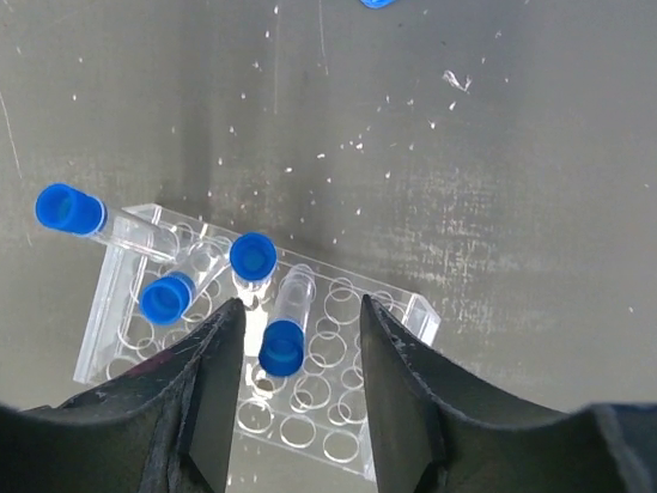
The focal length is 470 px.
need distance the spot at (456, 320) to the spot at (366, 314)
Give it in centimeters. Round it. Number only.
10
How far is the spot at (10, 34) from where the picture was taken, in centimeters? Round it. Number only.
20
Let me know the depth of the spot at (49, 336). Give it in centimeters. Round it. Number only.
22
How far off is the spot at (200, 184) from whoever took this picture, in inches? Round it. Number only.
8
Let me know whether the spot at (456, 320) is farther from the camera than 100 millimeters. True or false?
True
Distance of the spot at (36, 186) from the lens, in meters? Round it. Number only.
0.21
